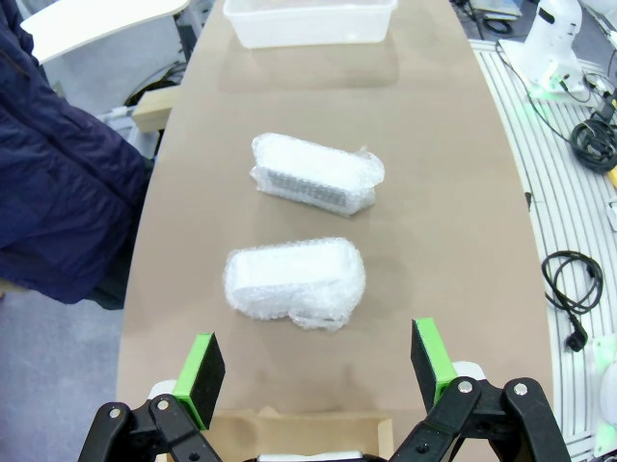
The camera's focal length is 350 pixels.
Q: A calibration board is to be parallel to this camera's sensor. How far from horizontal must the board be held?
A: 24 degrees.
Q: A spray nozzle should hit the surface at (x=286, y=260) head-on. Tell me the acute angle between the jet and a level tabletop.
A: 79 degrees.
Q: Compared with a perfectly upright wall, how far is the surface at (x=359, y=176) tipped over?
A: 85 degrees.
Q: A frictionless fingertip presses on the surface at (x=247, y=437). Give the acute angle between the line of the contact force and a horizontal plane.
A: 89 degrees.
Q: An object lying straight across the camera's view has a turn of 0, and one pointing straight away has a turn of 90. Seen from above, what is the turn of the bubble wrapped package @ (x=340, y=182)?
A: 17 degrees.
